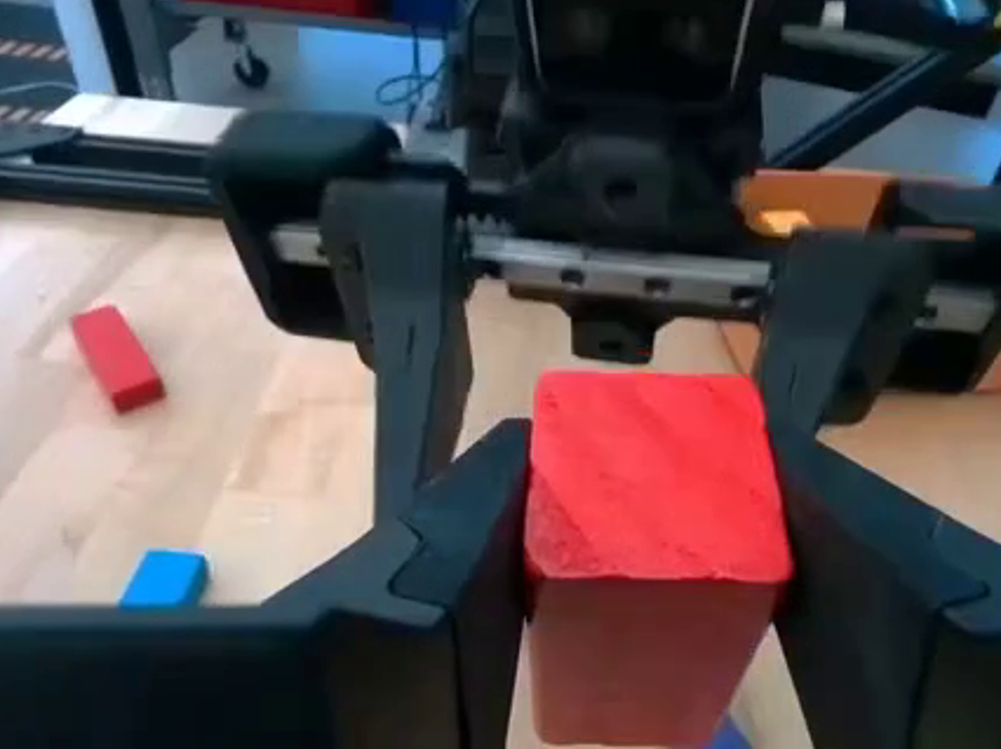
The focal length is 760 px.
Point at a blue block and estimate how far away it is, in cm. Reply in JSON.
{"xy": [168, 585], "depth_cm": 30.2}
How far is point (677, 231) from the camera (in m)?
0.173
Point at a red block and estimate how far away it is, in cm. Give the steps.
Location: (659, 552)
Opposite edges: (526, 556), (789, 562)
Apparent span = sqrt((789 - 526)^2 + (562 - 556)^2) = 263 px
Actual span ≈ 2.9 cm
Depth = focal length * actual span / apparent span = 760 * 2.9 / 263 = 8.4 cm
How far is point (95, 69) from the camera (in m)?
2.283
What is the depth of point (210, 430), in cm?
38.6
